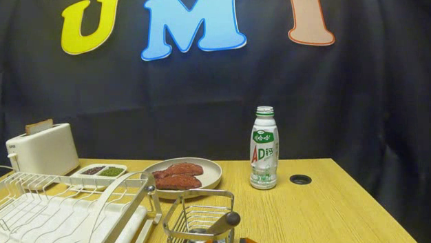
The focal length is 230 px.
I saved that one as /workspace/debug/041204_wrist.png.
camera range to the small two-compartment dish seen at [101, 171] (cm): 58
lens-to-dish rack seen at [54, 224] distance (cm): 30
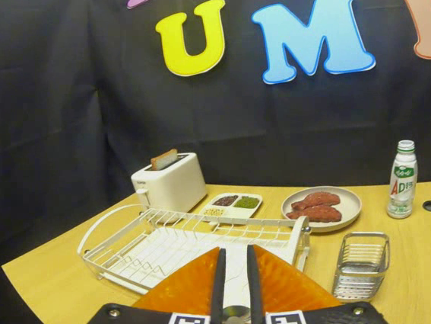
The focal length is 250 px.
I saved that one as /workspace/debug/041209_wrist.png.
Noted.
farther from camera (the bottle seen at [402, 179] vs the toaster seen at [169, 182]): toaster
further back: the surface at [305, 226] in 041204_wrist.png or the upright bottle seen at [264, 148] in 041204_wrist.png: upright bottle seen at [264, 148] in 041204_wrist.png
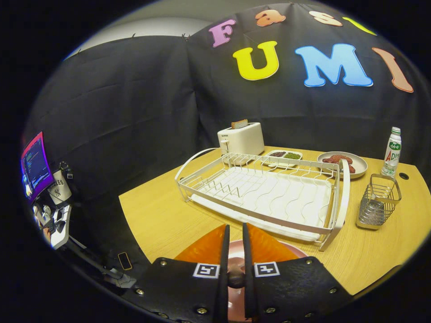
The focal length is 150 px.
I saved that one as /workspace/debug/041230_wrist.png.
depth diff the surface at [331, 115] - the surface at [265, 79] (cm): -16
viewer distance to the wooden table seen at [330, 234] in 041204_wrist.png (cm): 26
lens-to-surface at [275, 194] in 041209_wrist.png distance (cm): 73
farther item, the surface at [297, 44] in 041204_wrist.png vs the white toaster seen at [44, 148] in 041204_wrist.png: surface at [297, 44] in 041204_wrist.png
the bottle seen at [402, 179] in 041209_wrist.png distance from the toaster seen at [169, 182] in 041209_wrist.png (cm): 56
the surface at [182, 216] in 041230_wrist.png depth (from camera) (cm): 35
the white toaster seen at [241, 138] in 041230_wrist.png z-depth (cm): 56
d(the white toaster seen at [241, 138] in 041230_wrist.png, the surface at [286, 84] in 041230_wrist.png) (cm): 42
